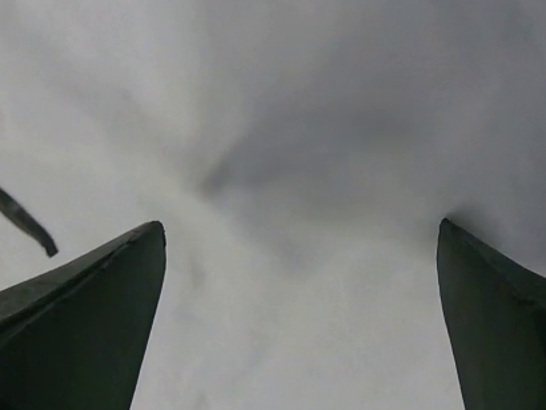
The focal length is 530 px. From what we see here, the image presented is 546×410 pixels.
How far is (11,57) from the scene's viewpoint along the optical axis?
0.556 ft

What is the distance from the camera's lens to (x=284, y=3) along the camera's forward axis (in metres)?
0.137

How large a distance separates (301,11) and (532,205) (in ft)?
0.280

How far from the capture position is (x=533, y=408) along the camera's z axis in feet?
0.263

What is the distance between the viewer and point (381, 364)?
0.630 ft

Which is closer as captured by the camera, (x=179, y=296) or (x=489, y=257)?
(x=489, y=257)

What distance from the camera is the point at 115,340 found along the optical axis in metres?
0.119

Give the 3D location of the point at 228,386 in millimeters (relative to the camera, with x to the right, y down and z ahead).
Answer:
(-18, 74, 221)

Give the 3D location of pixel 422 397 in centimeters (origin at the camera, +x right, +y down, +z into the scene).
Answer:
(5.6, 7.1, 19.5)

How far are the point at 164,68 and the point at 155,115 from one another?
16mm

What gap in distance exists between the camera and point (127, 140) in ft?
0.568

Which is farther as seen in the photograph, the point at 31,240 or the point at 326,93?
the point at 31,240

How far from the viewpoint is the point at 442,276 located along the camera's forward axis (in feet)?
0.457

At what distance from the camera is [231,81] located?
0.501 feet

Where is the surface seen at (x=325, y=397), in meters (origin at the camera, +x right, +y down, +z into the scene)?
(0.021, 0.075, 0.209)

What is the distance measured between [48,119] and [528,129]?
14.9cm

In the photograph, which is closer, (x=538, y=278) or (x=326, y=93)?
(x=538, y=278)

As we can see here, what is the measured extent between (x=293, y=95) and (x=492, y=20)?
0.186ft

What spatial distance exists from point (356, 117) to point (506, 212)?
52 mm

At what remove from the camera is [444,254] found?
0.138 meters

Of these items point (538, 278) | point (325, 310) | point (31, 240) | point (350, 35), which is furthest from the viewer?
point (31, 240)

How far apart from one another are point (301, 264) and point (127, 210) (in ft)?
0.210

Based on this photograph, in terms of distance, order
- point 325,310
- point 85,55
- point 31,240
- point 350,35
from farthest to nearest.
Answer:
point 31,240, point 325,310, point 85,55, point 350,35
